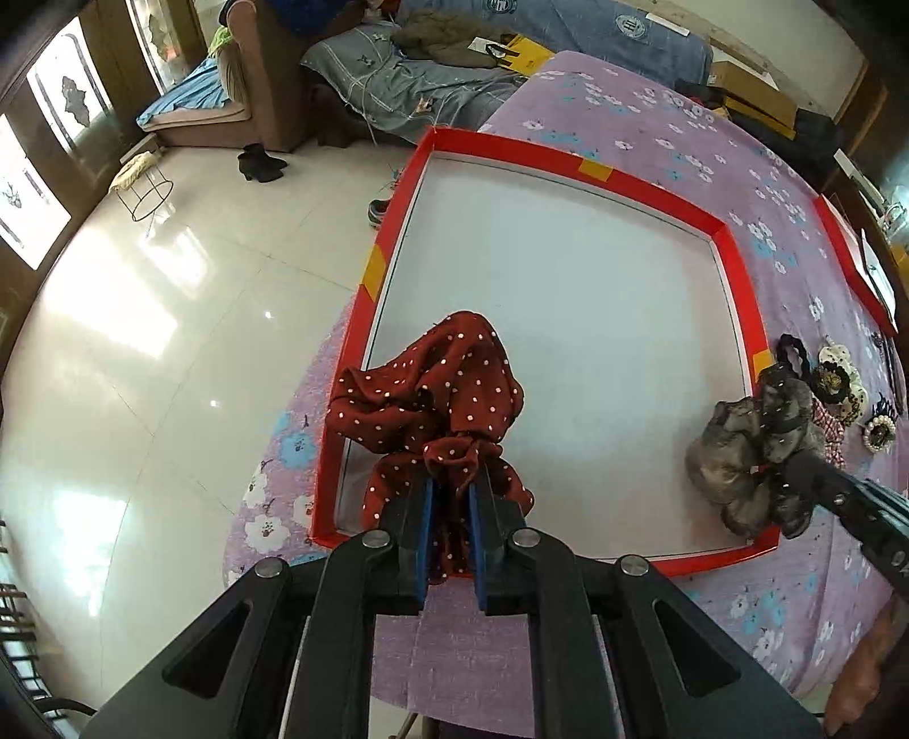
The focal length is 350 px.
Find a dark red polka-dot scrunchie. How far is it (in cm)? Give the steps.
Location: (440, 409)
Edges: (367, 484), (516, 417)
Size in pixels = √((516 − 367)² + (484 − 417)²) = 163 px
Physical size ≈ 6.1 cm
Depth = focal length × physical size / size in pixels = 350 × 6.1 / 163 = 13.1 cm
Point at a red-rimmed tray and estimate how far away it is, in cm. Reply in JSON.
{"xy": [455, 170], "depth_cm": 22.1}
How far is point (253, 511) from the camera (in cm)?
15.0
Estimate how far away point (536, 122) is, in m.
0.275
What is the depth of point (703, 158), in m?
0.306
